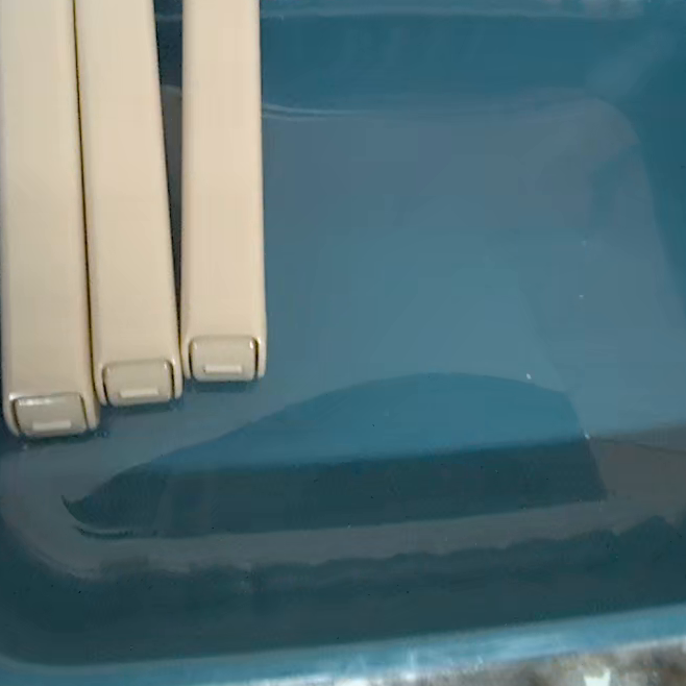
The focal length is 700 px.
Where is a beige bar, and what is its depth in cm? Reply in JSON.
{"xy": [135, 331], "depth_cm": 21.6}
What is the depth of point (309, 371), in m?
0.249
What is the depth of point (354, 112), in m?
0.268
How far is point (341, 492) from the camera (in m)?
0.242
